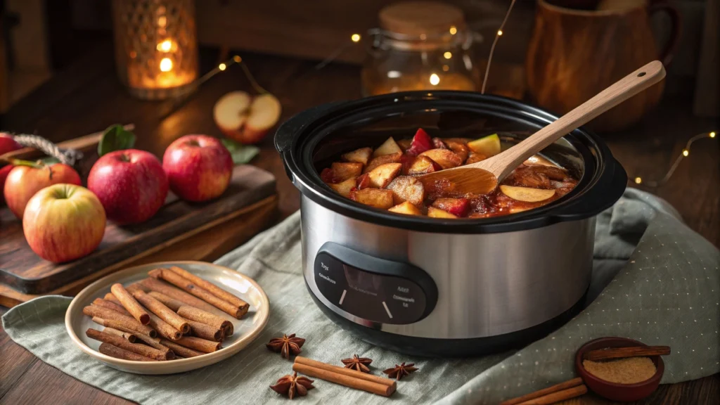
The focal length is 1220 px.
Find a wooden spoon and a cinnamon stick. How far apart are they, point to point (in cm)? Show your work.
Wooden spoon: at (542, 138), depth ~ 116.6 cm
Cinnamon stick: at (344, 380), depth ~ 113.7 cm
Gap across the image ~ 29.5 cm
Depth gap = 116.6 - 113.7 = 2.9 cm
Straight-line distance = sqrt(gap across the image**2 + depth gap**2) = sqrt(29.5**2 + 2.9**2) = 29.6 cm
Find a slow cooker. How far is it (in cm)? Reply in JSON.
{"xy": [436, 253], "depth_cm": 108.0}
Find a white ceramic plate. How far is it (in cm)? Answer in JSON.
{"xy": [177, 365], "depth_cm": 113.3}
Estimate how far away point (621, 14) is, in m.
1.568
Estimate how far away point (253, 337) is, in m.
1.176
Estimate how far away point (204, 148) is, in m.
1.412
